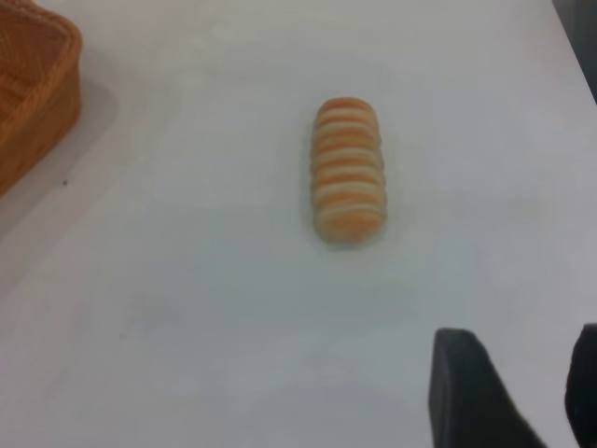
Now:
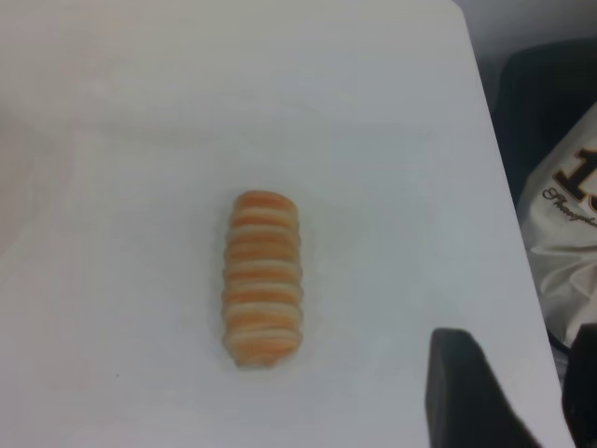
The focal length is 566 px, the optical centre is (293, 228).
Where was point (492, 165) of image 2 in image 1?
[569, 70]
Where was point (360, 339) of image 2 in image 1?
[443, 223]
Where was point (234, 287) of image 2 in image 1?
[321, 175]
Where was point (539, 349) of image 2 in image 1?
out of view
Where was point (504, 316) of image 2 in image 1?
[591, 199]
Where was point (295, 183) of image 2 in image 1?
[374, 99]
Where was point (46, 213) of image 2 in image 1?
[159, 135]
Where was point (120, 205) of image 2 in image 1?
[220, 126]
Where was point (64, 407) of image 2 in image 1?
[179, 281]
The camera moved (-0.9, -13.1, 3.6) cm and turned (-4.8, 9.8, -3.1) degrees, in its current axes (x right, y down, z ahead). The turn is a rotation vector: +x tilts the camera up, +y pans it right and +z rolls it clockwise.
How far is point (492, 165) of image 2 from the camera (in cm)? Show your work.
Same point in image 1: (569, 70)
Lens distortion: small
Without the rotation = (569, 70) rotated by (4.8, -9.8, 3.1) degrees = (471, 42)
Disparity in y = 42 − 165 = -123 px
Pixels from centre = 42 − 228 = -186 px
Depth = (focal length × move down − pixels from centre × move ahead) ÷ disparity = (566 × (-13.1) − (-186) × 3.6) ÷ (-123) = (-7414.6 − (-669.6)) ÷ (-123) = -6745 ÷ (-123) = 54.8 cm
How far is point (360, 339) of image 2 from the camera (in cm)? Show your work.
Same point in image 1: (443, 223)
Lens distortion: small
Without the rotation = (443, 223) rotated by (4.8, -9.8, 3.1) degrees = (345, 182)
Disparity in y = 182 − 339 = -157 px
Pixels from centre = 182 − 228 = -46 px
Depth = (focal length × move down − pixels from centre × move ahead) ÷ disparity = (566 × (-13.1) − (-46) × 3.6) ÷ (-157) = (-7414.6 − (-165.6)) ÷ (-157) = -7249 ÷ (-157) = 46.2 cm
